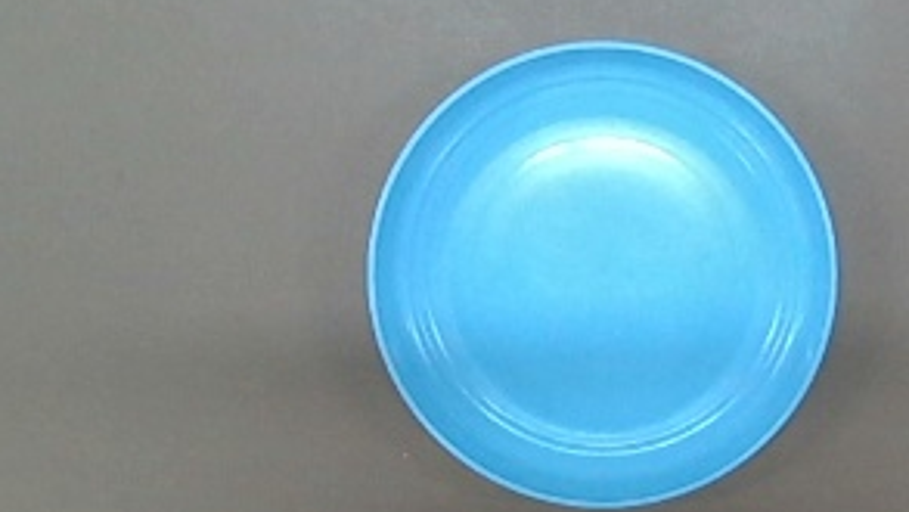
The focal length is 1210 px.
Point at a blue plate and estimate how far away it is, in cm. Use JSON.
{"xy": [603, 234], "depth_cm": 52.1}
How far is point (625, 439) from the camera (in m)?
0.535
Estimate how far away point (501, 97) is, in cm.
50.1
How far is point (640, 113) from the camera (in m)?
0.508
